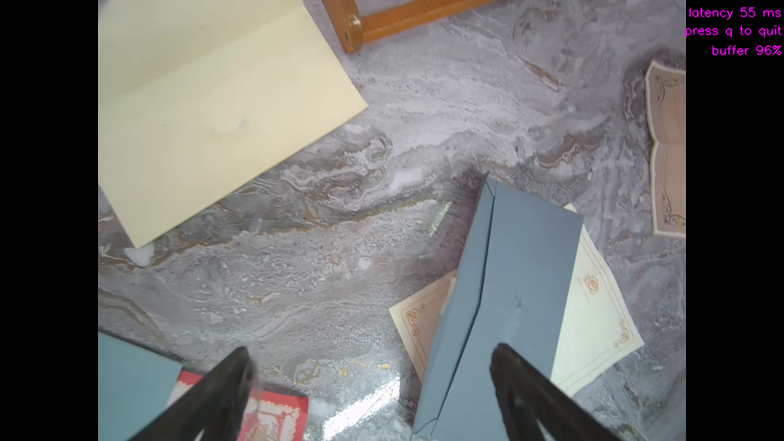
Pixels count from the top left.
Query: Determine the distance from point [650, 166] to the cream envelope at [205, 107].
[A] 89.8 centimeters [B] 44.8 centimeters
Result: [B]
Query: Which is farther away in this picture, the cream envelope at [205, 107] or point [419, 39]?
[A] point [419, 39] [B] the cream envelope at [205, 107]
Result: [A]
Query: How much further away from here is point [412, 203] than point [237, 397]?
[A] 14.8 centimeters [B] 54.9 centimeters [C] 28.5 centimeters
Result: [A]
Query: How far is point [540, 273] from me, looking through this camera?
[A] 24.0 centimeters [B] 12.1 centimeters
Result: [A]
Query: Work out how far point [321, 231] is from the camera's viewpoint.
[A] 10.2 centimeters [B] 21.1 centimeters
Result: [B]
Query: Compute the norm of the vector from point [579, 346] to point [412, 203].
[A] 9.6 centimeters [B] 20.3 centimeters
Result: [B]
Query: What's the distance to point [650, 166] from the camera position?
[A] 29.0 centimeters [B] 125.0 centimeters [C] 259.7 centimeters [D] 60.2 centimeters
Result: [A]
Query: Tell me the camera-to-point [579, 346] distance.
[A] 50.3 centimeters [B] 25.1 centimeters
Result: [B]
